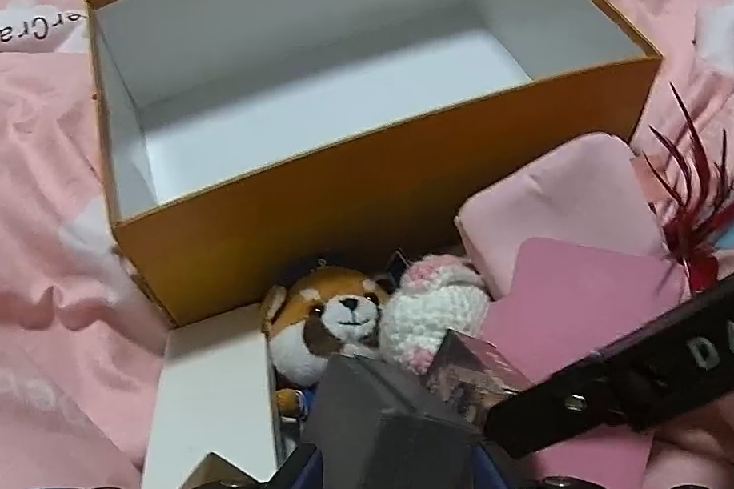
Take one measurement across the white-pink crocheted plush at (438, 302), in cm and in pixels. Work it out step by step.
Real size ≈ 5.4 cm
Edge pixels: (379, 347), (477, 273)
Apparent size = √((477 − 379)² + (347 − 273)²) = 123 px
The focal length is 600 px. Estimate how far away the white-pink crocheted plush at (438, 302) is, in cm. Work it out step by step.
Depth = focal length × real size / apparent size = 600 × 5.4 / 123 = 26.3 cm
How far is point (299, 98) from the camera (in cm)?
41.8
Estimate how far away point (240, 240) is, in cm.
28.0
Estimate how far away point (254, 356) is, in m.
0.28
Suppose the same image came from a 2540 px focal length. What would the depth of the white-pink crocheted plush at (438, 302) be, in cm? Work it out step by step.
Depth = focal length × real size / apparent size = 2540 × 5.4 / 123 = 111.5 cm
